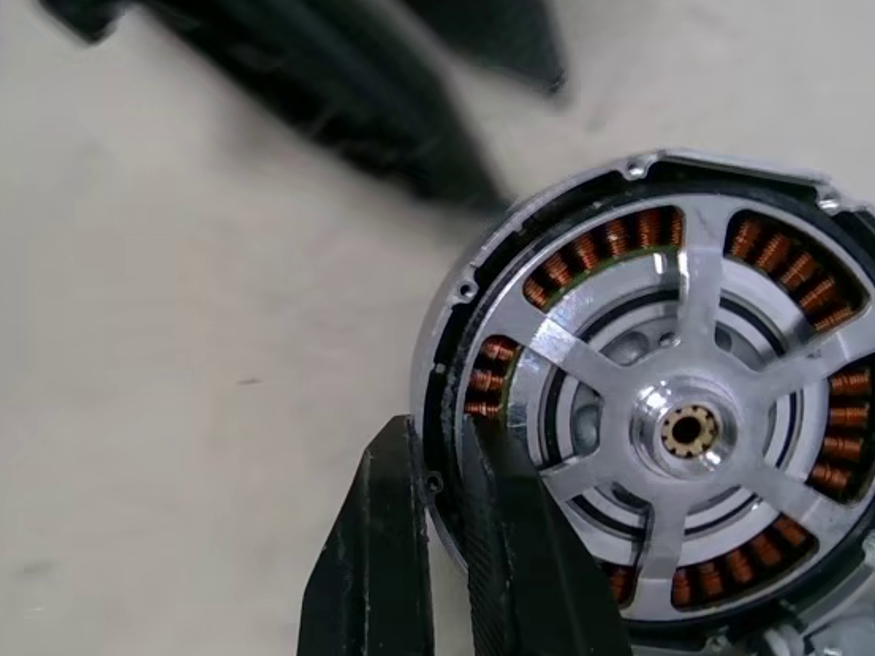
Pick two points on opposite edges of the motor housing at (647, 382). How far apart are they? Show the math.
Physical size ≈ 7.6 cm
Endpoints: (647, 154), (647, 655)
Apparent size = 655 − 154 = 501 px
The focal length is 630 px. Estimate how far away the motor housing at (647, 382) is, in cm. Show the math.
Depth = focal length × physical size ÷ apparent size = 630 × 7.6 ÷ 501 = 9.6 cm
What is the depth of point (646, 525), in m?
0.097
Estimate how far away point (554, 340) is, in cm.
9.2
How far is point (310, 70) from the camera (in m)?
0.106
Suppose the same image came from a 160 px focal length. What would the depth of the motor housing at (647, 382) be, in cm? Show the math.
Depth = focal length × physical size ÷ apparent size = 160 × 7.6 ÷ 501 = 2.4 cm
